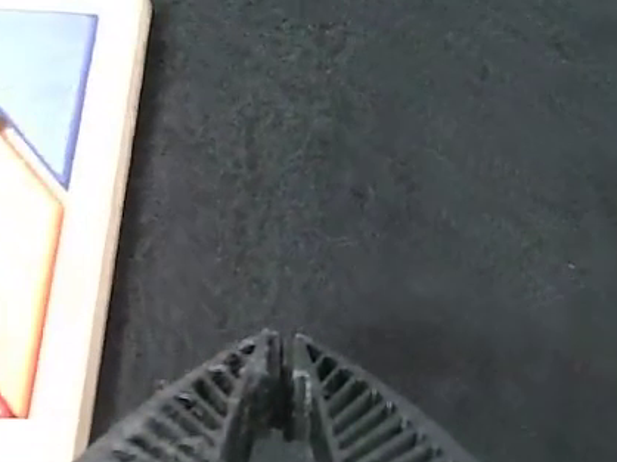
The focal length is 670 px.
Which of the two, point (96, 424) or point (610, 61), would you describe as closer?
point (96, 424)

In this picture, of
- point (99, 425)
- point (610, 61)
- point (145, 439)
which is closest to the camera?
point (145, 439)

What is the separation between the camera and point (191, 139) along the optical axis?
169mm

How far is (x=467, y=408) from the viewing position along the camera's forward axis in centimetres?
14.9

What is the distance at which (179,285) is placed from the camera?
0.520 ft

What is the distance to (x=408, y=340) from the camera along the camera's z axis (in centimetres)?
15.4

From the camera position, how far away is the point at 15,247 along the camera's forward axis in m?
0.157

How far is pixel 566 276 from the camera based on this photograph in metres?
0.158

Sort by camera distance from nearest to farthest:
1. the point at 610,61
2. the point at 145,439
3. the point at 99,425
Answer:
the point at 145,439
the point at 99,425
the point at 610,61

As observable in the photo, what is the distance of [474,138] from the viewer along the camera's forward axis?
16.8 cm

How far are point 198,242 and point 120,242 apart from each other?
0.019 meters

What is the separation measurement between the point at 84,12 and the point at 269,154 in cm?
6.0

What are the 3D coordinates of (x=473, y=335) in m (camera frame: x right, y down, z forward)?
(0.038, 0.024, 0.154)

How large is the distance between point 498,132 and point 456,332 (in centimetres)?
5.3

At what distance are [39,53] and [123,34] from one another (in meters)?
0.021

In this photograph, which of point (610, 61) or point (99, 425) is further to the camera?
point (610, 61)

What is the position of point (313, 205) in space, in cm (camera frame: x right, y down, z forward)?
(0.1, -0.6, 16.3)

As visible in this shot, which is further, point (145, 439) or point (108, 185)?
point (108, 185)

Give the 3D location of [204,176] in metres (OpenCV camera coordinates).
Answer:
(-0.026, -0.013, 0.166)

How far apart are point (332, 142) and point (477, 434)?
0.077m

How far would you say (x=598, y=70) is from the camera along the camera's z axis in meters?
0.174

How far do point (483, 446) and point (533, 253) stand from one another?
1.85 inches

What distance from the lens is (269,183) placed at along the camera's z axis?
0.165 meters
